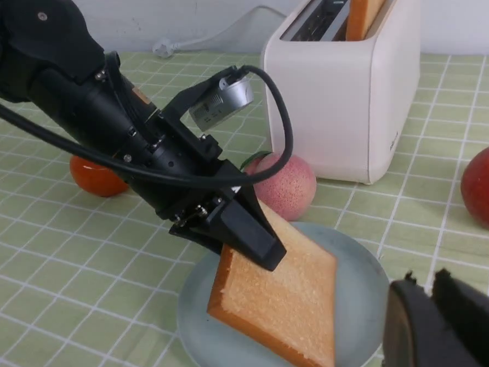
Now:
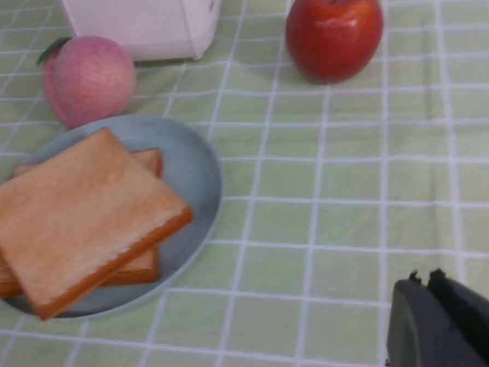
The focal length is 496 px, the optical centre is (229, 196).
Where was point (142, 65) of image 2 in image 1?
[320, 180]
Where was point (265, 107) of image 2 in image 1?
[433, 241]
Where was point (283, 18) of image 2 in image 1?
[456, 164]
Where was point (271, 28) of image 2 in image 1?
[442, 170]
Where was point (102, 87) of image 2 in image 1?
[292, 197]
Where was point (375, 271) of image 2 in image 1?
out of view
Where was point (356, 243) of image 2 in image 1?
out of view
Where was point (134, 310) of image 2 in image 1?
out of view
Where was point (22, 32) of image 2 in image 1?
[220, 135]
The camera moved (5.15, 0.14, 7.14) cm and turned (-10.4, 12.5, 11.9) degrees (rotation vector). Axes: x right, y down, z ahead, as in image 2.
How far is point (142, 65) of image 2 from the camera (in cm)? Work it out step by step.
In image 1: (320, 180)
Lens distortion: small
Without the rotation = (320, 180) rotated by (10.4, -12.5, -11.9) degrees = (197, 82)
Shift in x = 197 - 142 = 55 px
Pixels from centre = 197 - 229 = -32 px
Depth = (focal length · move right - pixels from centre · move ahead) / shift = (496 · 5.15 - (-32) · 7.14) / 55 = (2554.4 - (-228.48)) / 55 = 2782.88 / 55 = 50.6 cm
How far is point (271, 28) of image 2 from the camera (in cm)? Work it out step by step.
In image 1: (442, 170)
Lens distortion: small
Without the rotation = (442, 170) rotated by (10.4, -12.5, -11.9) degrees = (310, 51)
Shift in x = 310 - 271 = 39 px
Pixels from centre = 310 - 229 = 81 px
Depth = (focal length · move right - pixels from centre · move ahead) / shift = (496 · 5.15 - 81 · 7.14) / 39 = (2554.4 - 578.34) / 39 = 1976.06 / 39 = 50.7 cm
